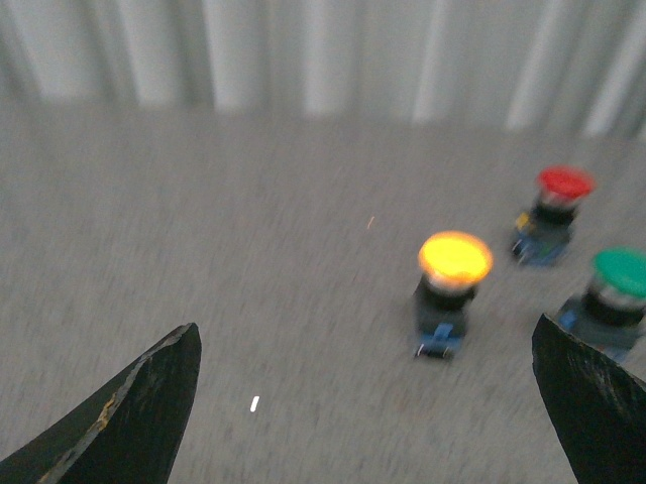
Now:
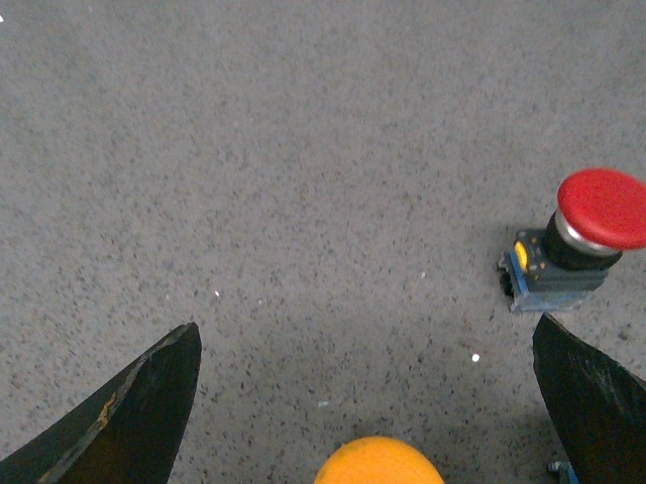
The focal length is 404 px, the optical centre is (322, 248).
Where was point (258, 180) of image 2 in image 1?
[354, 198]
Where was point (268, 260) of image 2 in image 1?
[364, 233]
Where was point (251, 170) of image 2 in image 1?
[349, 194]
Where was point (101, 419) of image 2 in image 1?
on the gripper
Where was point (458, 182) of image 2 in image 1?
[482, 206]
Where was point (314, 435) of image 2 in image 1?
[399, 308]
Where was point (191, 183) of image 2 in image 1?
[311, 197]
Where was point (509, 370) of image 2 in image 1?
[519, 289]
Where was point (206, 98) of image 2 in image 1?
[316, 160]
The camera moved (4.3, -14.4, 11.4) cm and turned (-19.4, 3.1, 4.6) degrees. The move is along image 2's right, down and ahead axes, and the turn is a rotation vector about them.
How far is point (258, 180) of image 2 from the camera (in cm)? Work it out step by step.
In image 1: (354, 198)
Lens distortion: small
Corrected for the turn = (354, 198) rotated by (19.4, -3.1, -4.6) degrees = (324, 46)
Disparity in y = 46 - 180 = -134 px
Pixels from centre = 46 - 248 = -202 px
Depth = (focal length * move down - pixels from centre * move ahead) / disparity = (404 * (-14.4) - (-202) * 11.4) / (-134) = (-5817.6 - (-2302.8)) / (-134) = -3514.8 / (-134) = 26.2 cm
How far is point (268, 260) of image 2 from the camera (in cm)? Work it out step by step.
In image 1: (364, 233)
Lens distortion: small
Corrected for the turn = (364, 233) rotated by (19.4, -3.1, -4.6) degrees = (337, 86)
Disparity in y = 86 - 260 = -174 px
Pixels from centre = 86 - 248 = -162 px
Depth = (focal length * move down - pixels from centre * move ahead) / disparity = (404 * (-14.4) - (-162) * 11.4) / (-174) = (-5817.6 - (-1846.8)) / (-174) = -3970.8 / (-174) = 22.8 cm
